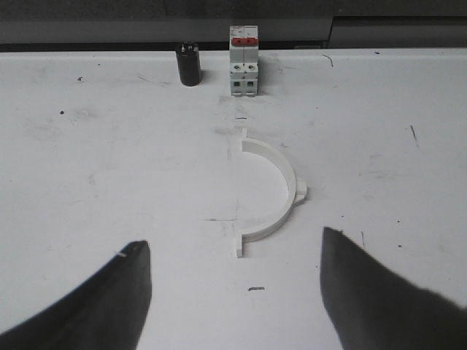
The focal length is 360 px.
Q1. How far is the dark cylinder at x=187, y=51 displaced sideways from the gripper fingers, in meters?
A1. Roughly 0.062 m to the left for the dark cylinder at x=187, y=51.

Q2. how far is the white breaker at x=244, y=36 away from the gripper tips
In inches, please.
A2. That's about 14.7 in.

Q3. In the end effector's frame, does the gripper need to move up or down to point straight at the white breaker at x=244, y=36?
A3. In gripper coordinates, the vertical direction toward the white breaker at x=244, y=36 is up.

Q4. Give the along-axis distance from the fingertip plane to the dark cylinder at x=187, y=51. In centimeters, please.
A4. About 38.0 cm.

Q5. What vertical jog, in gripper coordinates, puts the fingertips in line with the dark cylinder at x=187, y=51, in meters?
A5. The TCP, moving up or down in the gripper's own frame to center on the dark cylinder at x=187, y=51, needs to go 0.047 m up.

